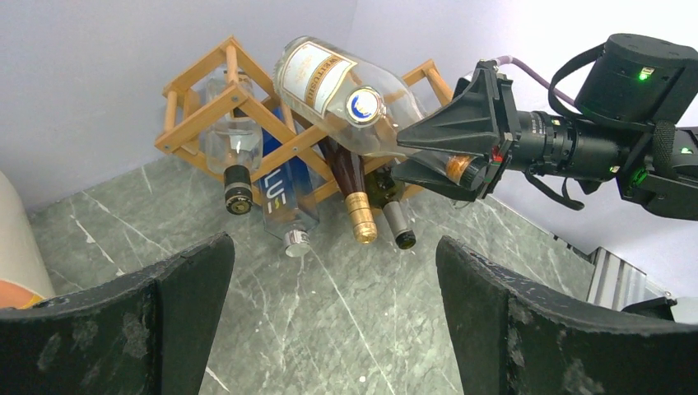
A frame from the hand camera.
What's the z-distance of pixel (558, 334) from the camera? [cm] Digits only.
6.3

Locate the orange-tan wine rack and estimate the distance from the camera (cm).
(202, 115), 40.1 cm

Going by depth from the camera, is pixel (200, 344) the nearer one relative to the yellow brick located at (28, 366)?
Not in this picture.

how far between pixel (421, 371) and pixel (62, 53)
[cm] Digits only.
59.1

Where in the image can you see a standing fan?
Can't see any standing fan.

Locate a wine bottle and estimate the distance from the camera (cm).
(345, 91), 33.8 cm

